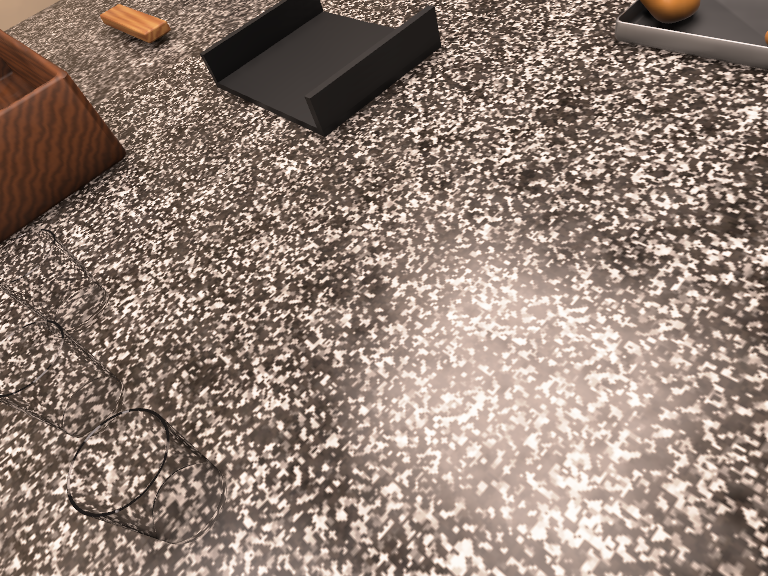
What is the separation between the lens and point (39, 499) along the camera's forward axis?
44.2cm

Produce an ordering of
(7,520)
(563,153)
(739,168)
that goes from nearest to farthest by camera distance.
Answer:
(7,520) → (739,168) → (563,153)

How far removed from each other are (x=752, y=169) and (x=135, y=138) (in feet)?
2.520

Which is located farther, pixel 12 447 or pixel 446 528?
pixel 12 447

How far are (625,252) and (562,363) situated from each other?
0.121m

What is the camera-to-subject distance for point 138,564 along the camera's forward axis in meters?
0.387

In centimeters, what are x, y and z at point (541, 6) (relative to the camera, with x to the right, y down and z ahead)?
(21.7, -38.7, 73.6)

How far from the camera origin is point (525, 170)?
0.543m

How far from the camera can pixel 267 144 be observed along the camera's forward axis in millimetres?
690

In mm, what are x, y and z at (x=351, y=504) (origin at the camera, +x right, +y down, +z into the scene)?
(-23, 152, 376)

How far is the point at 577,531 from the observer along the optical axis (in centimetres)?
33.2

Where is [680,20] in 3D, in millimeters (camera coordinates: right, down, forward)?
(342, -309, 617)

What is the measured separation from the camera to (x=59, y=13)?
4.128 ft

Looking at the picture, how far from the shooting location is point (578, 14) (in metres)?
0.700

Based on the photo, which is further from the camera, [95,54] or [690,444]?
[95,54]

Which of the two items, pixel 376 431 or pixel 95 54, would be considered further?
pixel 95 54

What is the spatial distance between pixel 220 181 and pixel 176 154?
115 millimetres

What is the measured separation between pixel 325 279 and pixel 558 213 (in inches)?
8.97

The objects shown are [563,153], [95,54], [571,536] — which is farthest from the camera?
[95,54]

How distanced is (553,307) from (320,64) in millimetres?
525

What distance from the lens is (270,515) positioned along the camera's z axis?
1.266ft

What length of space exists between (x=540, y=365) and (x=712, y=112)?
33.4cm

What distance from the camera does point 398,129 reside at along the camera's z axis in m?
0.640
